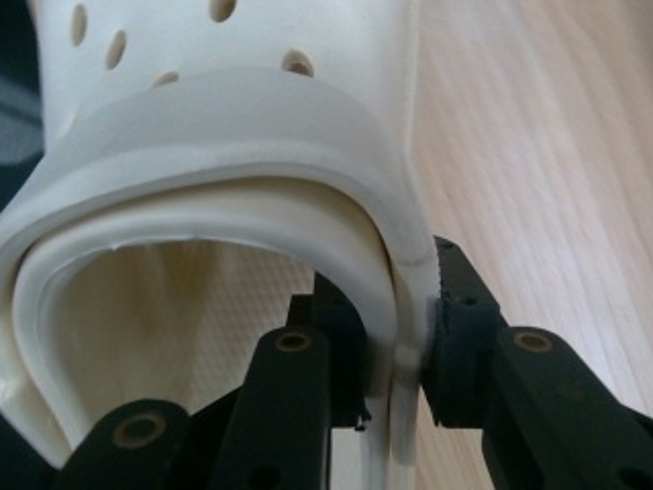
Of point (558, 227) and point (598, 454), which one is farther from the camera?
point (558, 227)
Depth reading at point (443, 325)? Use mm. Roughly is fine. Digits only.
79
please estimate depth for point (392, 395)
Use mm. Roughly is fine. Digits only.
88
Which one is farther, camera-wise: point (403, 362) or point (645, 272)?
point (645, 272)
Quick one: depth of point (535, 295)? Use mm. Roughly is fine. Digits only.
174
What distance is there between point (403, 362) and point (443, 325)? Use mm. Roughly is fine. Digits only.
12
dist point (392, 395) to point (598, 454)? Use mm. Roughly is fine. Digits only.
43
